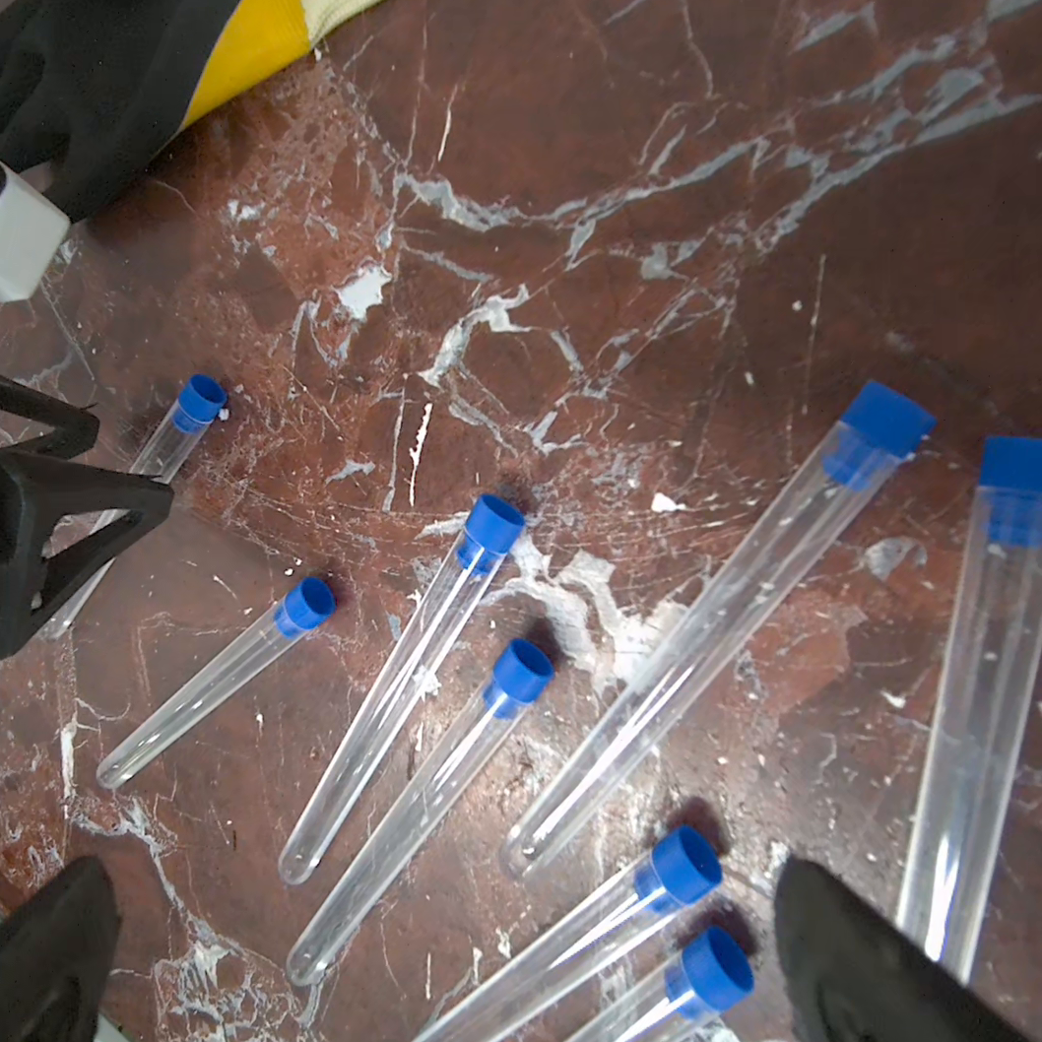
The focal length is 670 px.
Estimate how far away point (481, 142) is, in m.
0.200
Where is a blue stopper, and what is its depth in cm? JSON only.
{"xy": [306, 608], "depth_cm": 23.1}
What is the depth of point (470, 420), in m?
0.208
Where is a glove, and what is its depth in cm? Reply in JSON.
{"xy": [181, 4], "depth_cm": 22.4}
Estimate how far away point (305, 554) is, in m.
0.246
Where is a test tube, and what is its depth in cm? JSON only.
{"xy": [884, 423], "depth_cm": 14.3}
